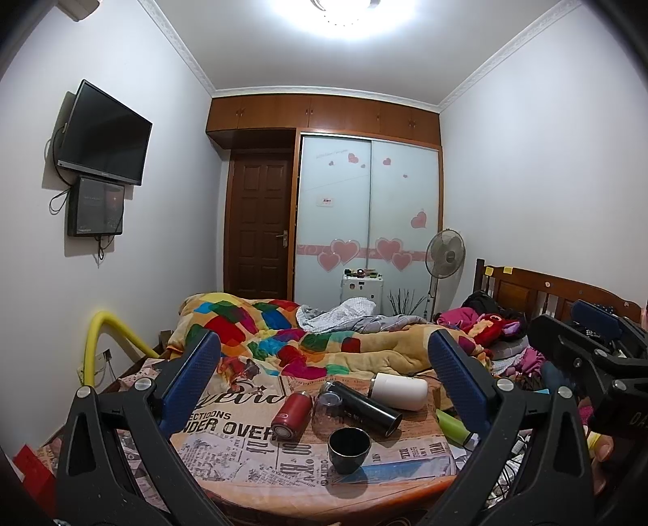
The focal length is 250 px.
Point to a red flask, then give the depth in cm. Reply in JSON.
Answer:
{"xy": [290, 414], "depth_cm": 45.5}

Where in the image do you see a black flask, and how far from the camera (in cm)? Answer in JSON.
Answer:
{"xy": [360, 408], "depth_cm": 49.0}

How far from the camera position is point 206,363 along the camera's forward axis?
9.6 centimetres

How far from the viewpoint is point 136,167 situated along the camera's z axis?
1.19 meters

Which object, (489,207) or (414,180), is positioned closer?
(489,207)

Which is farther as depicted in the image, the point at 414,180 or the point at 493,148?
the point at 414,180

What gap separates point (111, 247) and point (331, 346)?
143.1cm

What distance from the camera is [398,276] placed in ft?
8.44

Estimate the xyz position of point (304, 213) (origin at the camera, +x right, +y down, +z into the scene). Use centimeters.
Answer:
(-20.2, -48.9, 250.3)

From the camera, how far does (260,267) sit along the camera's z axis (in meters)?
3.16

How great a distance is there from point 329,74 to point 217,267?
2.72m

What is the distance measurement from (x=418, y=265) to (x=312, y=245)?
116.9cm

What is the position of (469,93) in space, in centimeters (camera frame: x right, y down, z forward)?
(138.5, -160.9, 167.7)

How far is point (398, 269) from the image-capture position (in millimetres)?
2568

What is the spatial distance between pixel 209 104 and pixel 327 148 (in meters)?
1.50

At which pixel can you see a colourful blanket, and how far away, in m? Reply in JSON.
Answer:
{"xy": [283, 336], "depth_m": 1.145}

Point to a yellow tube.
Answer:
(92, 340)

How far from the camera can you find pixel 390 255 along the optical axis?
100.62 inches

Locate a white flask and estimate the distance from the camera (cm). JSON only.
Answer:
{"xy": [400, 390], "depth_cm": 52.6}

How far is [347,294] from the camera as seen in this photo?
2.22 m

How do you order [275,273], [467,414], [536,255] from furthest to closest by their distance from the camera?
[275,273] → [536,255] → [467,414]

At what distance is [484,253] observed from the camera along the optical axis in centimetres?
175.6

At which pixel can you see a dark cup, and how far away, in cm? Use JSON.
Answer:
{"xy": [349, 449], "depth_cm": 37.7}
